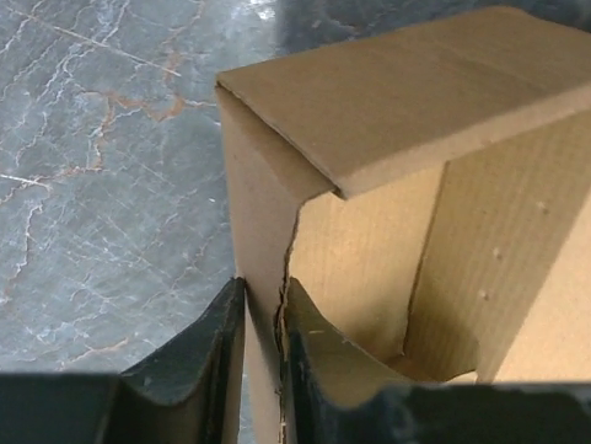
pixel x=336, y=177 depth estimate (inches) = 3.5
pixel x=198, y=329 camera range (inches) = 3.9
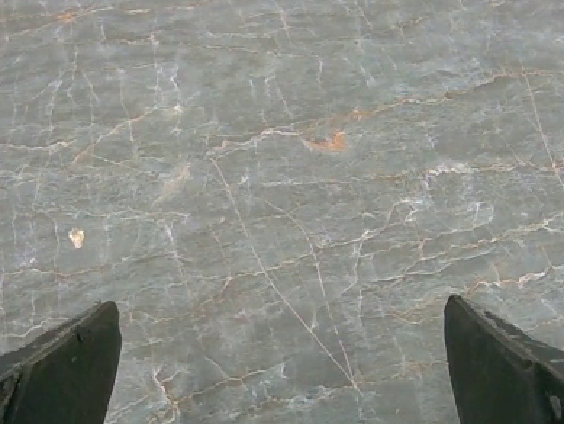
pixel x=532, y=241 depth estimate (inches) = 9.6
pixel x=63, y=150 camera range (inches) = 11.1
